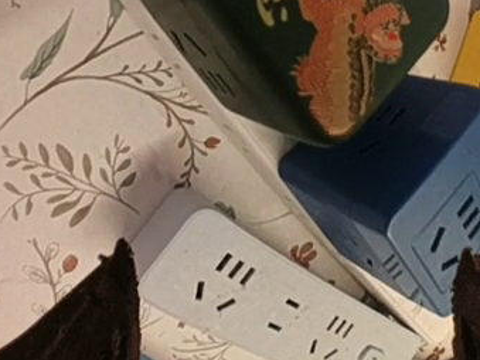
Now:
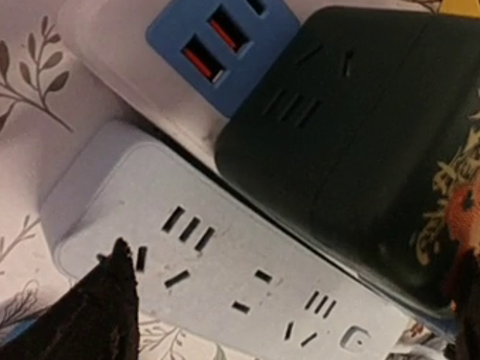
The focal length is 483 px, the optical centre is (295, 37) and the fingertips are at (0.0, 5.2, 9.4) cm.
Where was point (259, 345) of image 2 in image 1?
[289, 356]
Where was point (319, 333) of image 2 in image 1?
[339, 349]
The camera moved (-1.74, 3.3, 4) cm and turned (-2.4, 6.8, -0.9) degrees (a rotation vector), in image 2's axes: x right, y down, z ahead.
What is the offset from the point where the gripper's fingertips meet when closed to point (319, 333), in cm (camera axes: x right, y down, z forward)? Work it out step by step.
Match in image 1: (339, 349)
Lens distortion: too large to triangulate
Estimated depth ≈ 16.0 cm
Right of the camera ≈ 0.9 cm
Down from the camera ≈ 11.2 cm
From the fingertips = (right, down, depth) − fingertips = (0.9, 11.2, 16.0) − (0.0, 5.2, 9.4) = (0.9, 6.0, 6.6) cm
Between the fingers? no
